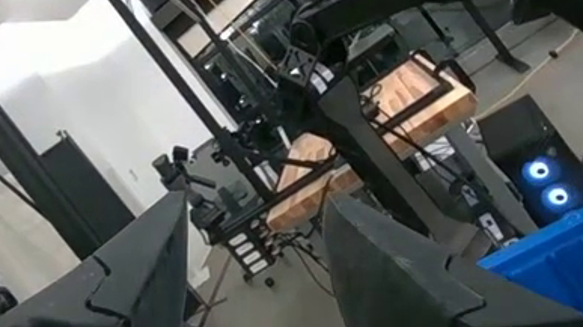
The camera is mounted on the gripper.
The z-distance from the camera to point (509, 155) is 1.9 m.
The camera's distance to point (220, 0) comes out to 4.4 m.
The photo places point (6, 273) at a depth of 2.8 m.
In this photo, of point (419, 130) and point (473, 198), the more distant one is point (473, 198).
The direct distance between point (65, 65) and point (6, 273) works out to 1.7 m.
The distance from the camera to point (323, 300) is 2.8 m.
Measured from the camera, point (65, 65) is 3.7 m away.
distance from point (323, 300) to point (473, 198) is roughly 1.1 m
